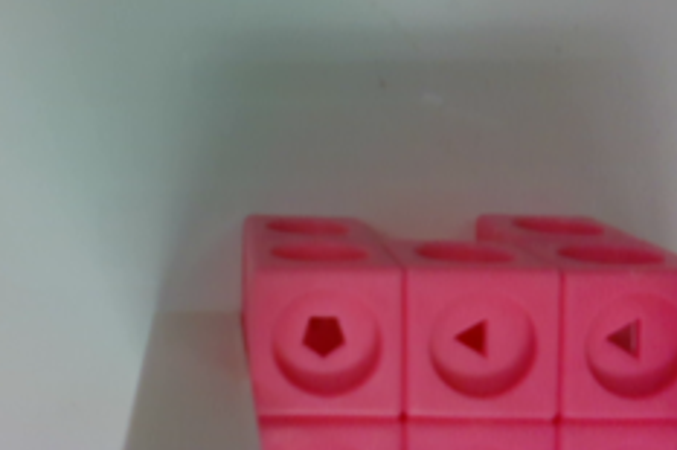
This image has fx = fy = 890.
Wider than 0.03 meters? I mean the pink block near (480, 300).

no

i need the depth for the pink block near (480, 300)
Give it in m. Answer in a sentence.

The pink block near (480, 300) sits 0.108 meters from the camera.

